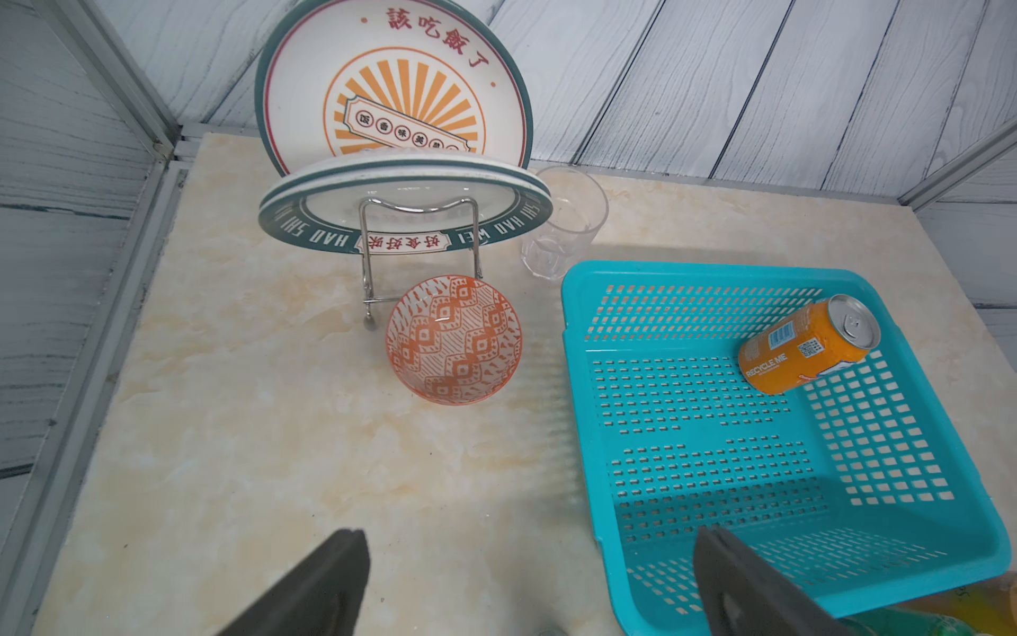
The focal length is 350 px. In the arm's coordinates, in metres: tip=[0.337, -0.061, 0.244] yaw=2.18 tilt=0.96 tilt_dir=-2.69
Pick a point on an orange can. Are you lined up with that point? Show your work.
Orange can: at (828, 336)
Where the gripper would land if lowered vertically: (461, 532)
Error right in the image ≈ 0.311 m
Error up in the image ≈ 0.148 m
Image right, in the arm's axes = (cos(yaw), sin(yaw)) = (cos(2.18), sin(2.18)) = (-0.572, 0.820)
Image up, in the arm's axes = (-sin(yaw), cos(yaw)) = (-0.820, -0.572)
Move = error right · image right + error up · image up = 0.311 · (-0.572, 0.820) + 0.148 · (-0.820, -0.572) = (-0.299, 0.170) m
Target = tip + move = (0.337, -0.061) + (-0.299, 0.170) = (0.038, 0.109) m
Length of the move = √((-0.299)² + 0.170²) = 0.344 m
Lined up (within 0.02 m)? 0.344 ≥ 0.02, so no
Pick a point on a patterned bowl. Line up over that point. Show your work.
Patterned bowl: at (453, 338)
Where the gripper would land if lowered vertically: (461, 532)
Error right in the image ≈ -0.020 m
Error up in the image ≈ 0.160 m
Image right, in the arm's axes = (cos(yaw), sin(yaw)) = (cos(2.18), sin(2.18)) = (-0.572, 0.820)
Image up, in the arm's axes = (-sin(yaw), cos(yaw)) = (-0.820, -0.572)
Move = error right · image right + error up · image up = -0.020 · (-0.572, 0.820) + 0.160 · (-0.820, -0.572) = (-0.120, -0.108) m
Target = tip + move = (0.337, -0.061) + (-0.120, -0.108) = (0.217, -0.169) m
Length of the move = √((-0.120)² + (-0.108)²) = 0.161 m
Already lined up (within 0.02 m)? 0.161 ≥ 0.02, so no
